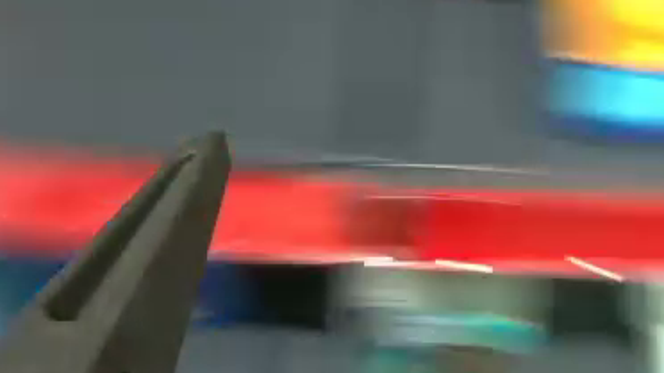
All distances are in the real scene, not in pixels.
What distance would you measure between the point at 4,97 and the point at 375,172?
0.576 ft

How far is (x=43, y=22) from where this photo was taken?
0.319 meters

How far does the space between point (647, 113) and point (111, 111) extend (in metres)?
0.237

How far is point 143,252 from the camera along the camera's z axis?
0.307 ft

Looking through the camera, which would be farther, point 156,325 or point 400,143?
point 400,143

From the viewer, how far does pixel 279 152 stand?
10.34 inches

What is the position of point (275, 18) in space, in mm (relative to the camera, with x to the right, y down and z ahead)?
(-28, -88, 312)

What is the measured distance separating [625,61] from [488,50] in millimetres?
85

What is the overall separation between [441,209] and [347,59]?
0.308 ft

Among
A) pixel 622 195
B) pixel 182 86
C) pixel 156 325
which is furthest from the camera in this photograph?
pixel 182 86

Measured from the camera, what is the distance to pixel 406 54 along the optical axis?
0.956 ft

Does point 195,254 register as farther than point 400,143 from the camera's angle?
No

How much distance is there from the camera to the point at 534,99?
269 mm

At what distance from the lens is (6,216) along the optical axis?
269 millimetres

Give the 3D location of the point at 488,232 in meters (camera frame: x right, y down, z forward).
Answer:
(0.068, 0.020, 0.249)

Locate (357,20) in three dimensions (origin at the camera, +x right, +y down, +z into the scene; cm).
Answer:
(1.5, -8.7, 30.7)

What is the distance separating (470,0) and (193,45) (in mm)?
147

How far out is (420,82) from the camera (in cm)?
28.0

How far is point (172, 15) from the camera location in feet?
1.041

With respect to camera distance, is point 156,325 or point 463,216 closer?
point 156,325

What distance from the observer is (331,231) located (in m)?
0.257

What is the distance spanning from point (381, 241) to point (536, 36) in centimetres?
13.6

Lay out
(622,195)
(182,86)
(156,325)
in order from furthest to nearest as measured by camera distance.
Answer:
(182,86) → (622,195) → (156,325)
